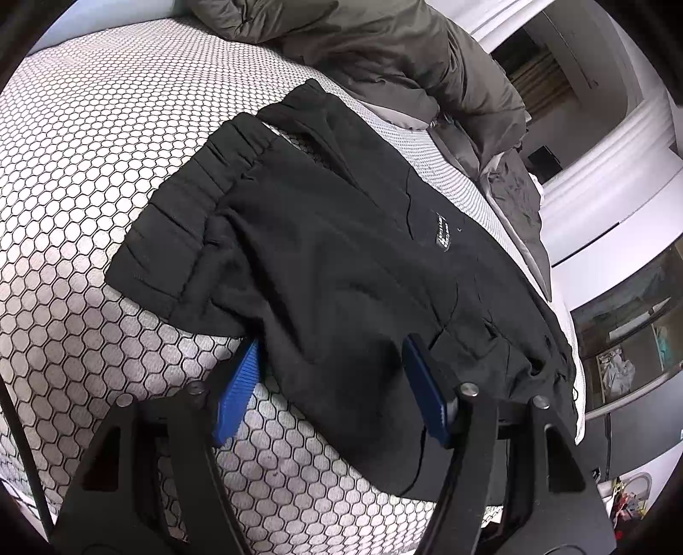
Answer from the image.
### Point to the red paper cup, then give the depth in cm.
This image doesn't seem to have a red paper cup in it.

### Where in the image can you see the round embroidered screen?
There isn't a round embroidered screen in this view.

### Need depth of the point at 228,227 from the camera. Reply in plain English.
The camera sees the point at 228,227 at a depth of 15 centimeters.

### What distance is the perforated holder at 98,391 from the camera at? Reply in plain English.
I can't see the perforated holder here.

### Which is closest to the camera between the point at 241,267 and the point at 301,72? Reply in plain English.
Out of the point at 241,267 and the point at 301,72, closest to the camera is the point at 241,267.

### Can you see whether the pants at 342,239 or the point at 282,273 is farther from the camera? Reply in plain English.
Comparing the pants at 342,239 with the point at 282,273, the object at greater depth is the pants at 342,239.

